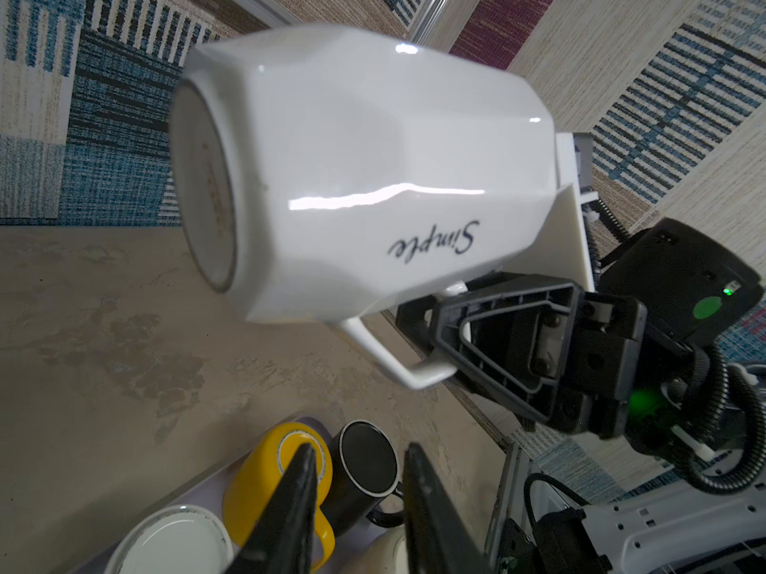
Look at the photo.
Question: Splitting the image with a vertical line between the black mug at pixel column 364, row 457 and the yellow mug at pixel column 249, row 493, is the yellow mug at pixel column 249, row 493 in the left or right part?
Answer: left

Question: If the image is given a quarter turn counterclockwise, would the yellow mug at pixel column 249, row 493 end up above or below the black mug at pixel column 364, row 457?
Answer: below

